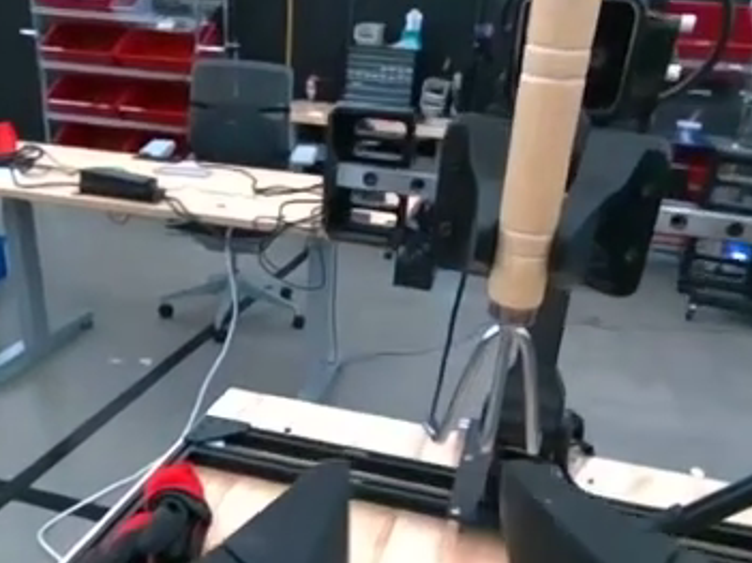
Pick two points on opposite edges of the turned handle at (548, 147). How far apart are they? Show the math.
Real size ≈ 1.6 cm
Edge pixels: (511, 141), (571, 151)
Apparent size = √((571 − 511)² + (151 − 141)²) = 61 px
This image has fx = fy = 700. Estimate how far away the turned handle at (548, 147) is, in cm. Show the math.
Depth = focal length × real size ÷ apparent size = 700 × 1.6 ÷ 61 = 18.4 cm
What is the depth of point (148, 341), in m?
3.111
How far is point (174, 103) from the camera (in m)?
4.778
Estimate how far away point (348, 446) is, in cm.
84.2
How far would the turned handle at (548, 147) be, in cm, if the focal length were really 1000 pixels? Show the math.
Depth = focal length × real size ÷ apparent size = 1000 × 1.6 ÷ 61 = 26.2 cm
